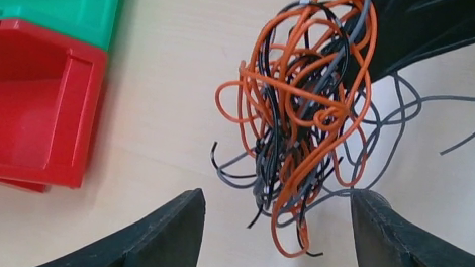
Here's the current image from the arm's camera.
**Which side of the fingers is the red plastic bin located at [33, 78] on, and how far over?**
It comes to 23.6 centimeters to the left.

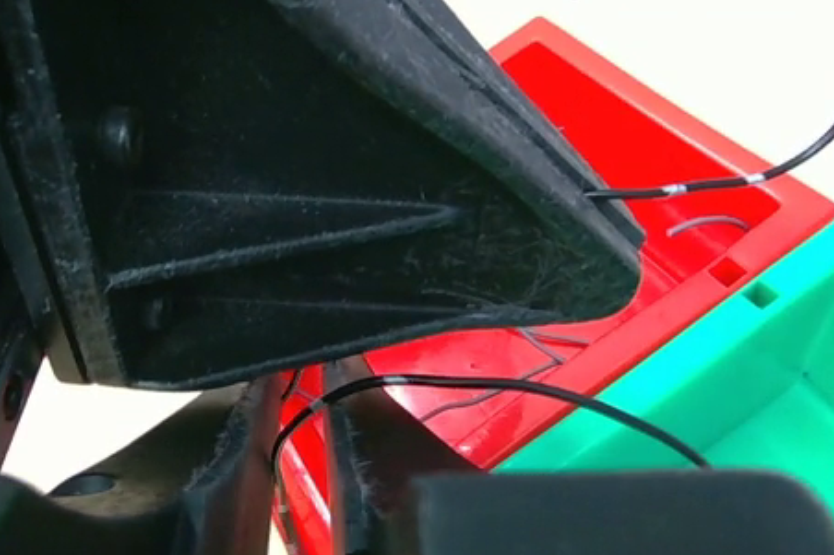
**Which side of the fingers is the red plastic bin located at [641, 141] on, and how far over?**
It comes to 10.6 centimeters to the right.

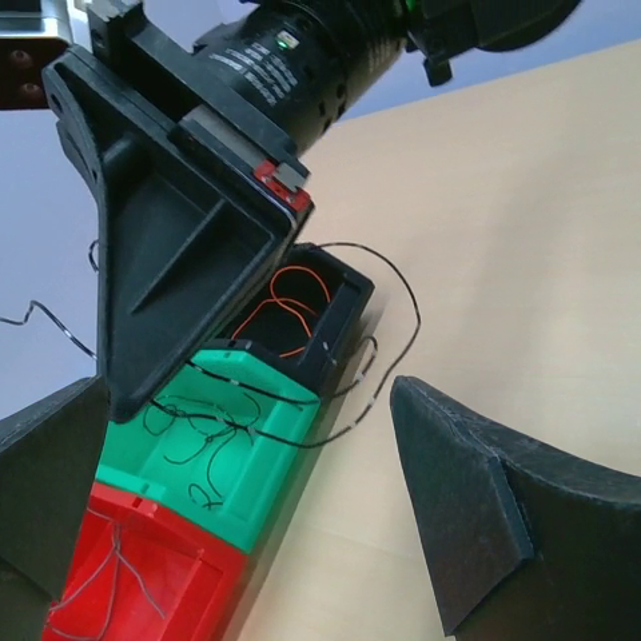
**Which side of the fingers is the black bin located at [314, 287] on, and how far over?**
It comes to 4.7 centimeters to the right.

